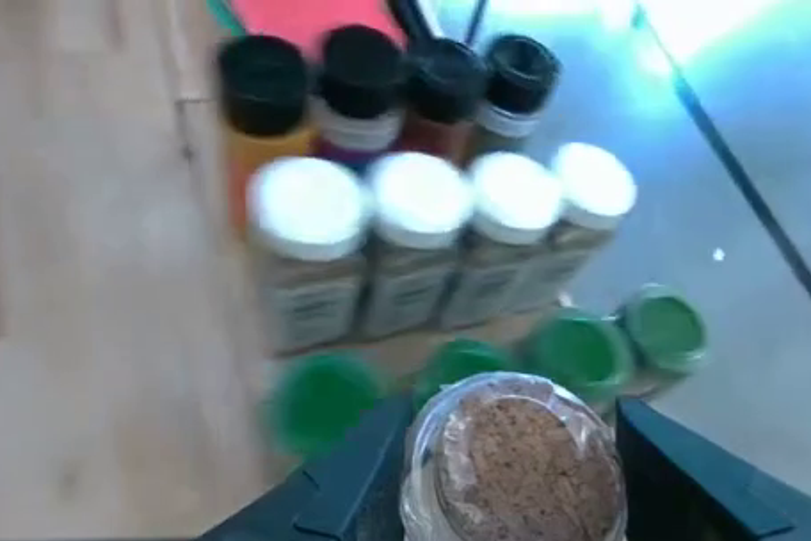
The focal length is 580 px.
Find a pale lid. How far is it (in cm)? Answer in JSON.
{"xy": [308, 219], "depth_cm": 22.9}
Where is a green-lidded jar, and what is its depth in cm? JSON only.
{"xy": [331, 390], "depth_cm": 20.2}
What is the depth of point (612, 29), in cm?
208.2
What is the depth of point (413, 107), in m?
0.300
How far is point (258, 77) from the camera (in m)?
0.253
